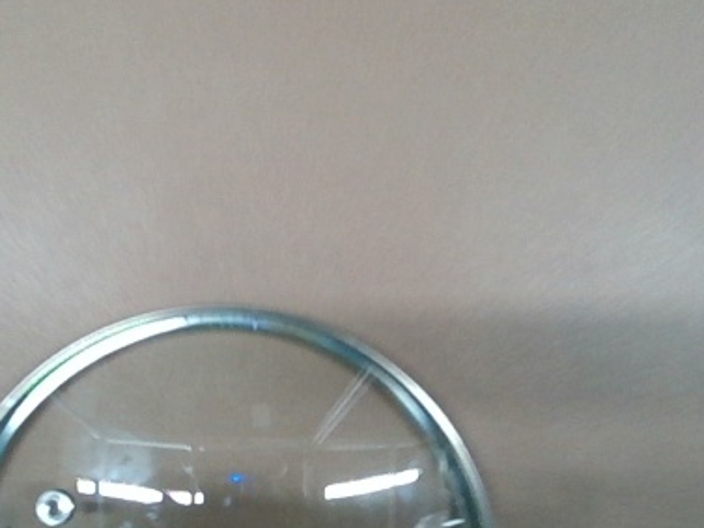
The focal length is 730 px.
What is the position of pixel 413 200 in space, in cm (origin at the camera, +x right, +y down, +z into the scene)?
(1.9, -2.0, 23.6)

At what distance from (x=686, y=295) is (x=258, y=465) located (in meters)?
0.148

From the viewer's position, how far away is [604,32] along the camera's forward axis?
247 millimetres

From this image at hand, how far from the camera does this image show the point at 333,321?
0.757 ft

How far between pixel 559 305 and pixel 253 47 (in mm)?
128

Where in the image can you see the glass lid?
(234, 428)

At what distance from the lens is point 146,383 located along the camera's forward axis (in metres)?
0.223

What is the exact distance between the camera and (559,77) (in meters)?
0.244

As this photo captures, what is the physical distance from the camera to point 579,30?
246mm

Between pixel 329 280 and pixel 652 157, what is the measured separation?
0.112 metres

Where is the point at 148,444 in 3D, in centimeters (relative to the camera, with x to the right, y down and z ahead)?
(-6.4, 5.7, 22.1)

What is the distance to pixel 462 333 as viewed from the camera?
0.235m

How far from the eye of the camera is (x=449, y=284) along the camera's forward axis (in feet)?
0.774

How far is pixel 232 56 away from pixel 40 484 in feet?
0.490

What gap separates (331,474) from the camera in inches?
8.94
